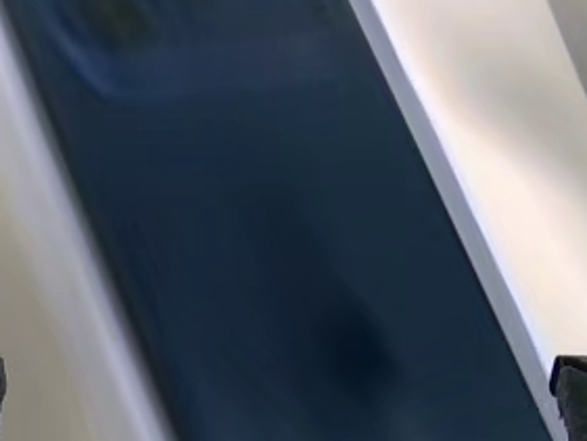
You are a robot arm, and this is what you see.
Question: For this image, determine the depth of the surface at (565, 174). Answer in a sentence.
Answer: That's 245 mm.

Question: Which object lies further away from the lens, the surface at (354, 13) or the surface at (97, 233)? Tell me briefly.
Answer: Farther: the surface at (354, 13)

Question: Based on this photo, what's the distance between the surface at (565, 174) and the surface at (354, 13)? Tell me briefly.
Answer: Approximately 99 mm.

Question: Please determine how far apart the surface at (69, 118) and the surface at (170, 362) are. Tell me briefly.
Answer: Just about 43 mm.

Question: For this image, determine the depth of the surface at (170, 362). Tell me briefly.
Answer: Approximately 116 mm.

Question: How far apart, point to point, are the surface at (97, 233) and the surface at (468, 245)? Tell me briefly.
Answer: Approximately 78 mm.

